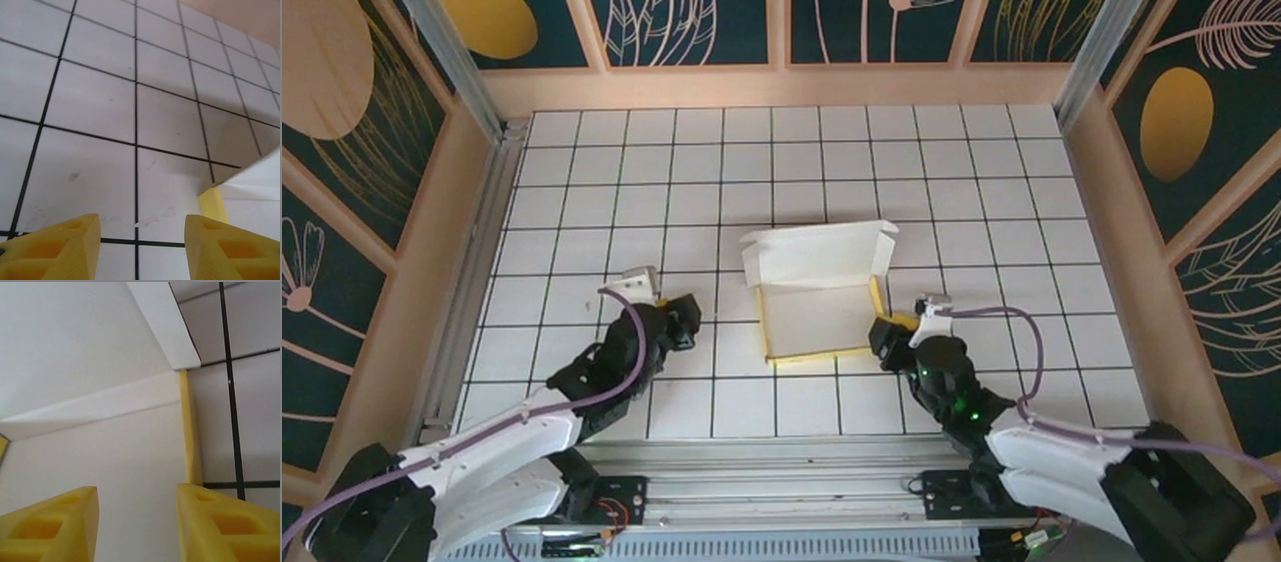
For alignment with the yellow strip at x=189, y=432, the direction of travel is right.
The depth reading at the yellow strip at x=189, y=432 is 0.158m.
